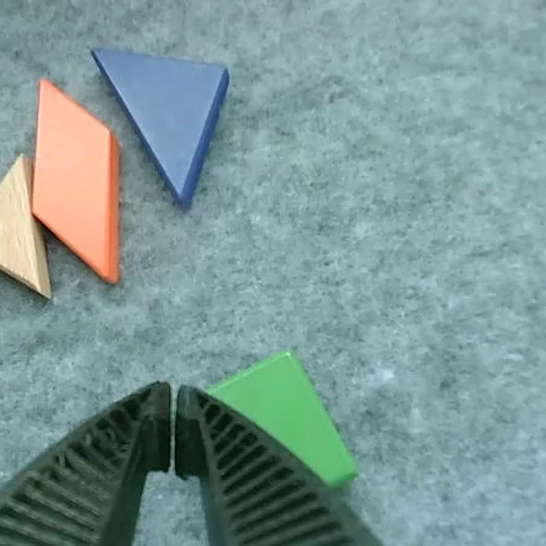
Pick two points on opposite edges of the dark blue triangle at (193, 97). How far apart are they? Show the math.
True size ≈ 3.3 cm
Opposite edges: (137, 130), (228, 77)
Size in the image = √((228 - 137)² + (130 - 77)²) = 105 px
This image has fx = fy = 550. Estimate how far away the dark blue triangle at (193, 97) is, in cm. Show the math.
Depth = focal length · true size / size in the image = 550 · 3.3 / 105 = 17.3 cm
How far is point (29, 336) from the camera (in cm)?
16.4
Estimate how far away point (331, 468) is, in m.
0.13
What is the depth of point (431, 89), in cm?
17.0
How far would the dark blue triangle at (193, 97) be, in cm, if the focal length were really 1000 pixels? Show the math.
Depth = focal length · true size / size in the image = 1000 · 3.3 / 105 = 31.4 cm
